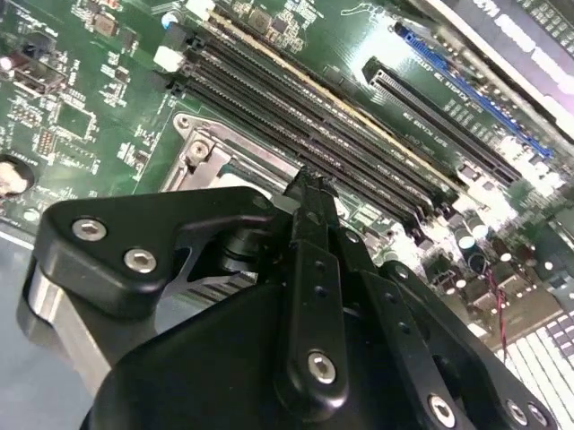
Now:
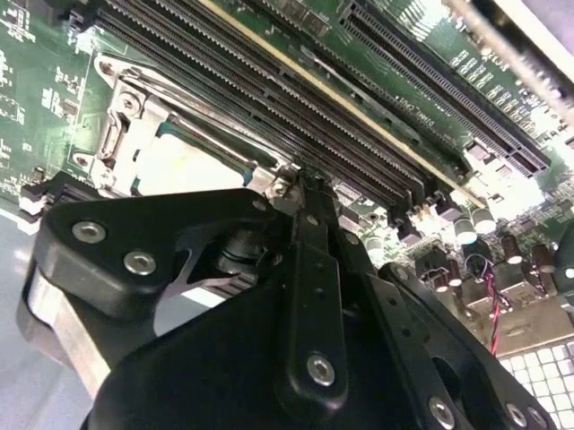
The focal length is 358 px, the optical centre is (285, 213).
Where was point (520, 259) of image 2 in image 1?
[509, 256]
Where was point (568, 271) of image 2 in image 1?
[546, 264]
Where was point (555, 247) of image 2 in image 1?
[533, 246]
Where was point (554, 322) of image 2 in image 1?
[545, 305]
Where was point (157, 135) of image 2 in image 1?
[218, 175]
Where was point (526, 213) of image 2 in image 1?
[507, 219]
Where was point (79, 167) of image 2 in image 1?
hidden
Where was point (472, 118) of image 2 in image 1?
[463, 145]
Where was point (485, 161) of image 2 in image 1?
[474, 179]
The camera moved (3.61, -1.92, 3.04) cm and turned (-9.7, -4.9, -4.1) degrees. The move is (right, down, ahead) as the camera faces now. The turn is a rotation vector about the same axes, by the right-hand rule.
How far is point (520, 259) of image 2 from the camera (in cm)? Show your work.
Match in image 1: (509, 256)
Lens distortion: small
Without the rotation = (509, 256) rotated by (9.7, 4.9, 4.1) degrees = (550, 214)
Shift in y = 214 − 259 = -45 px
Pixels from centre = 214 − 213 = 1 px
Depth = (focal length × move down − pixels from centre × move ahead) ÷ shift = (358 × (-1.92) − 1 × 3.04) ÷ (-45) = (-687.36 − 3.04) ÷ (-45) = -690.4 ÷ (-45) = 15.3 cm
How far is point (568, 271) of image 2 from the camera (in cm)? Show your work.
Match in image 1: (546, 264)
Lens distortion: small
Without the rotation = (546, 264) rotated by (9.7, 4.9, 4.1) degrees = (589, 225)
Shift in y = 225 − 271 = -46 px
Pixels from centre = 225 − 213 = 12 px
Depth = (focal length × move down − pixels from centre × move ahead) ÷ shift = (358 × (-1.92) − 12 × 3.04) ÷ (-46) = (-687.36 − 36.48) ÷ (-46) = -723.84 ÷ (-46) = 15.7 cm
